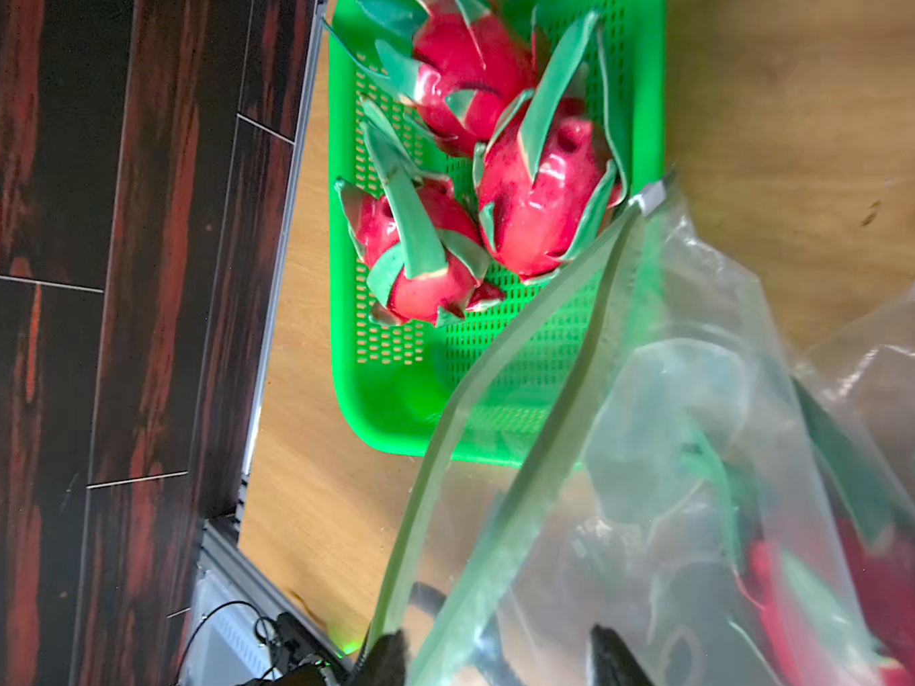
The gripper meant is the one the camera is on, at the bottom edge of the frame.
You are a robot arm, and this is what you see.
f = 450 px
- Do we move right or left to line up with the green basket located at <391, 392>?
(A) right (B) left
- (B)
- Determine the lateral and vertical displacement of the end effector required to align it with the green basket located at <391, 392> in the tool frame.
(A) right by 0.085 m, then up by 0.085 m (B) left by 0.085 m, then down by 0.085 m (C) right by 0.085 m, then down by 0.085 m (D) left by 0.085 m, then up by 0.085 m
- (B)
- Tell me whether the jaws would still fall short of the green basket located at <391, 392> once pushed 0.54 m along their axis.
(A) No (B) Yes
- (A)
